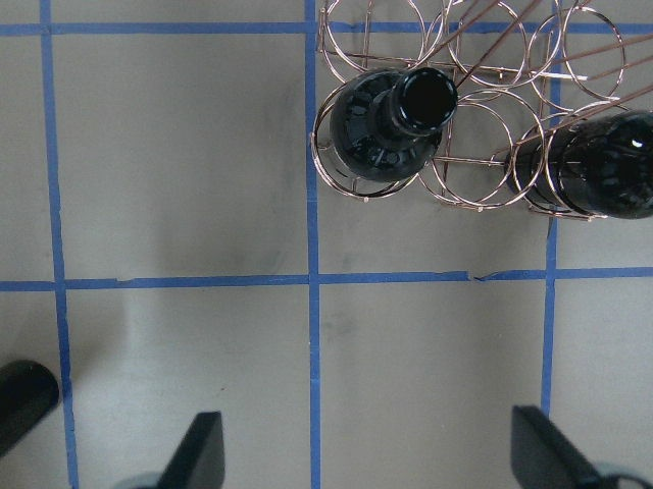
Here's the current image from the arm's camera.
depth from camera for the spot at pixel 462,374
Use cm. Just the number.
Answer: 47.8
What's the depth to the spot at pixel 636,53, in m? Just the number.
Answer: 0.452
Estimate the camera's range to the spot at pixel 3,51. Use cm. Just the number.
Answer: 42.8
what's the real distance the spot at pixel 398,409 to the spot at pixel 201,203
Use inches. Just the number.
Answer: 11.2
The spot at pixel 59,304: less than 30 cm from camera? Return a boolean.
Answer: False
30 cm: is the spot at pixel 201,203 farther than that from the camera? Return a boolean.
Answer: True
